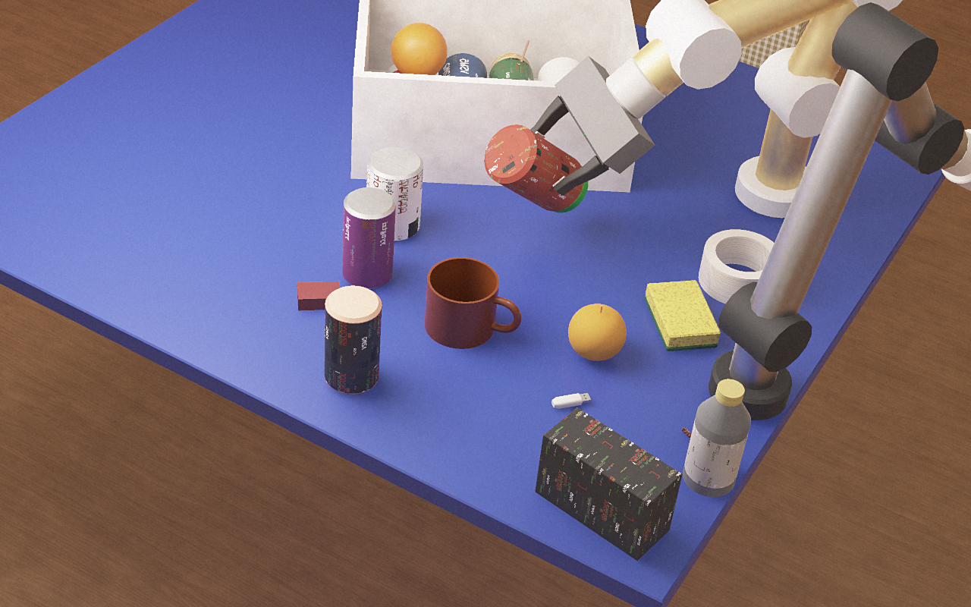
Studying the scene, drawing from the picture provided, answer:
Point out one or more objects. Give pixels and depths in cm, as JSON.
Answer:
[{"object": "sponge", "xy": [682, 316], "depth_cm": 196.1}, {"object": "bottle", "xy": [718, 441], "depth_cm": 170.6}]

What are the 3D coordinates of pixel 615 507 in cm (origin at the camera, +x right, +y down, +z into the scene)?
(14.1, 22.2, 166.2)

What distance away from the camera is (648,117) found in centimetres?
235.5

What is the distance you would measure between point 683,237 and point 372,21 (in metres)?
0.598

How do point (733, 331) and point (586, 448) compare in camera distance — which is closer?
point (586, 448)

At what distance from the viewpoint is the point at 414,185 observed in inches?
79.63

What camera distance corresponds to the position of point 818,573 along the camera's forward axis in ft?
8.774

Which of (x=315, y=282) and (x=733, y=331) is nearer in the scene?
(x=733, y=331)

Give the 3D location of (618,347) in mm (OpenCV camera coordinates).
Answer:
(165, 55, 1897)

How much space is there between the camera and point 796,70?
2.067m

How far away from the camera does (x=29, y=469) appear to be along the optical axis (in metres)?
2.718

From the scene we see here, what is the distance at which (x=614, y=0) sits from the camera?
7.618 ft

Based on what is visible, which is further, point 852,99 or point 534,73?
point 534,73

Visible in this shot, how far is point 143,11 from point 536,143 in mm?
2258

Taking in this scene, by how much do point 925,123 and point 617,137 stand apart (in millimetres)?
381

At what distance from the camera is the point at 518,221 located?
83.84 inches

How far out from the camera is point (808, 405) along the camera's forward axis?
2.998 m

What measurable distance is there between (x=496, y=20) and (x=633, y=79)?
467 mm
